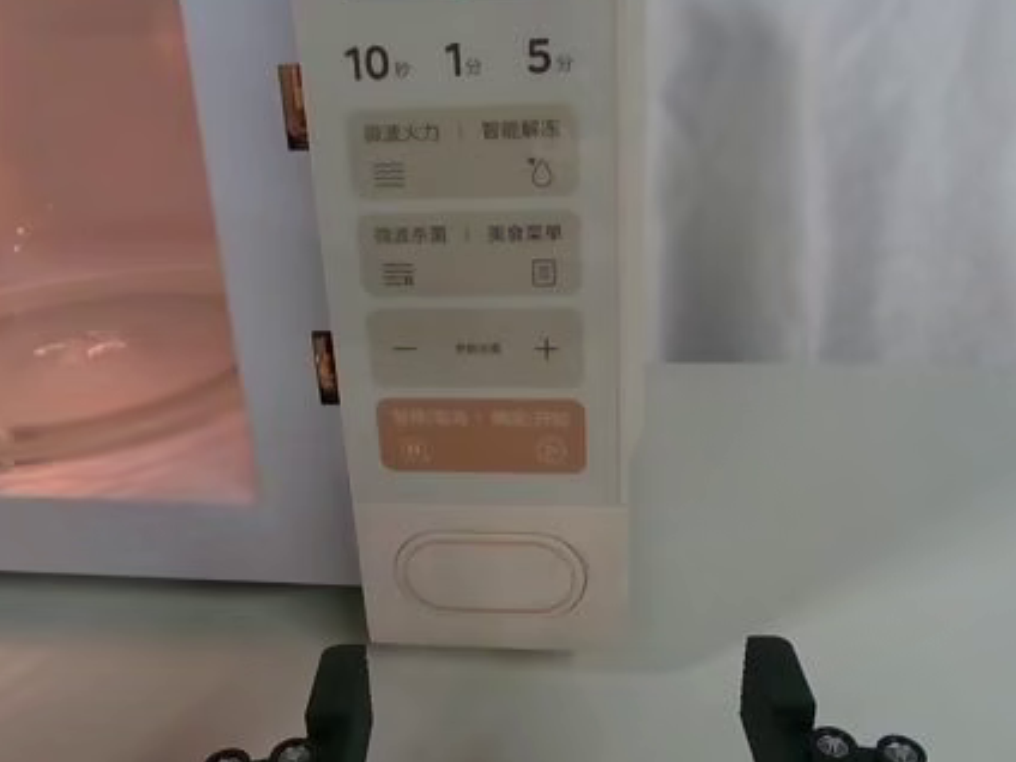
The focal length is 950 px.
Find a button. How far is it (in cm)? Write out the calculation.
Location: (494, 573)
Opposite edges: (398, 573), (585, 573)
Span in pixels = 585 - 398 = 187 px
Real span: about 5.7 cm
Distance from the camera = focal length * real span / span in pixels = 950 * 5.7 / 187 = 29.0 cm
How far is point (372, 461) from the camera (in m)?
0.274
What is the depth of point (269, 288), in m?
0.259
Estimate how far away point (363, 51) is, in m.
0.231
